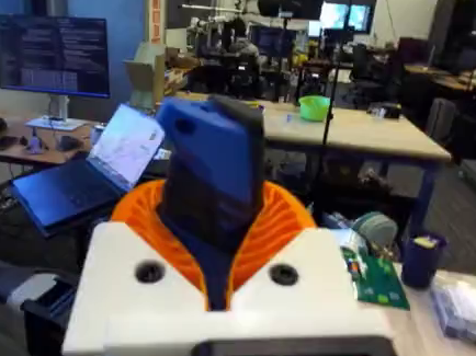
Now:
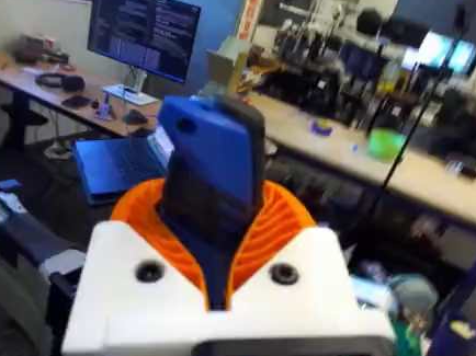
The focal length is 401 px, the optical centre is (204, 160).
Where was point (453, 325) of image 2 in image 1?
[416, 240]
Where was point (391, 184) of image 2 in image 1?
[329, 141]
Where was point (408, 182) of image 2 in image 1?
[344, 136]
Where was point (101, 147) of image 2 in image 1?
[42, 179]
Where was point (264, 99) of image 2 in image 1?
[194, 95]
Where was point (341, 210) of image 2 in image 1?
[293, 179]
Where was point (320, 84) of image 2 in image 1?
[241, 69]
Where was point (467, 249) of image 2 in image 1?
[411, 180]
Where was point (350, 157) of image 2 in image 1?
[286, 127]
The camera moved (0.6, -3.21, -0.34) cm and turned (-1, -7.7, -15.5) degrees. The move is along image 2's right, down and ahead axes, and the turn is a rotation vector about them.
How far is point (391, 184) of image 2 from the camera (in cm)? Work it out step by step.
Same point in image 1: (329, 141)
Lens distortion: small
Corrected for the turn = (329, 141) rotated by (1, 7.7, 15.5) degrees = (392, 176)
Shift in y = 176 - 184 = -8 px, too small to triangulate
Depth by eye ≈ 195.9 cm
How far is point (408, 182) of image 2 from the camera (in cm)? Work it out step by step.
Same point in image 1: (344, 136)
Lens distortion: small
Corrected for the turn = (344, 136) rotated by (1, 7.7, 15.5) degrees = (410, 176)
Shift in y = 176 - 182 = -6 px, too small to triangulate
Depth by eye ≈ 204.2 cm
